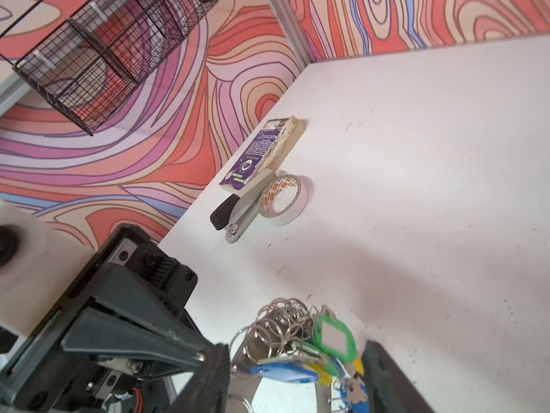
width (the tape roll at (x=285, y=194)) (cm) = 8.4
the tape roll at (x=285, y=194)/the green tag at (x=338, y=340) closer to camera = green tag
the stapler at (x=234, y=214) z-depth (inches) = 19.3
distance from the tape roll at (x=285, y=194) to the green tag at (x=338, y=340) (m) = 0.329
